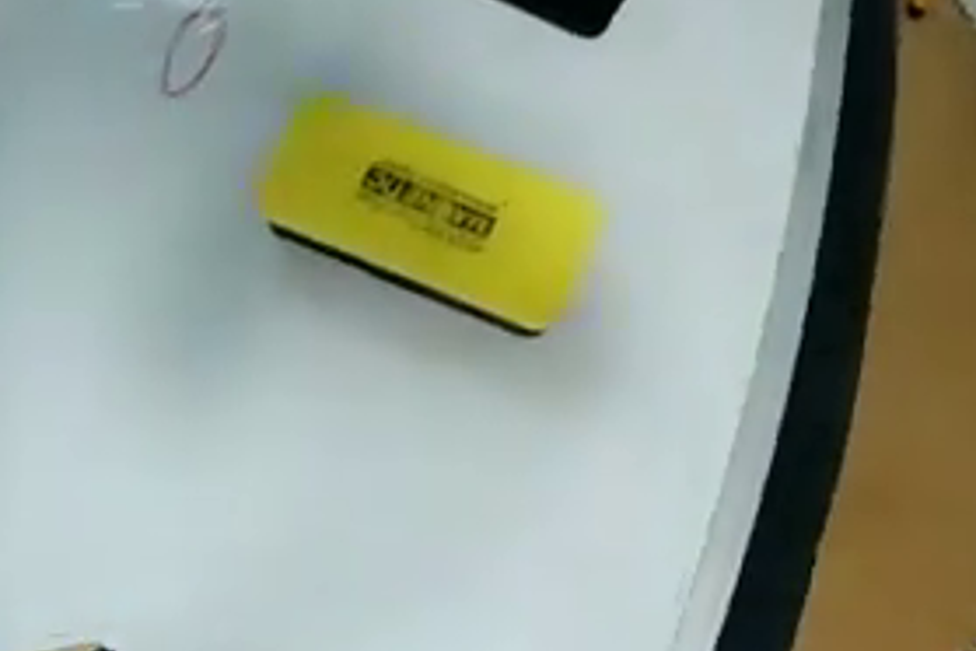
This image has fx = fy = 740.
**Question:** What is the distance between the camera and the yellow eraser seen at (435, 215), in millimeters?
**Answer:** approx. 239 millimeters

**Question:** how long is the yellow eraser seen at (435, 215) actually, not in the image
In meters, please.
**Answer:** approx. 0.113 meters

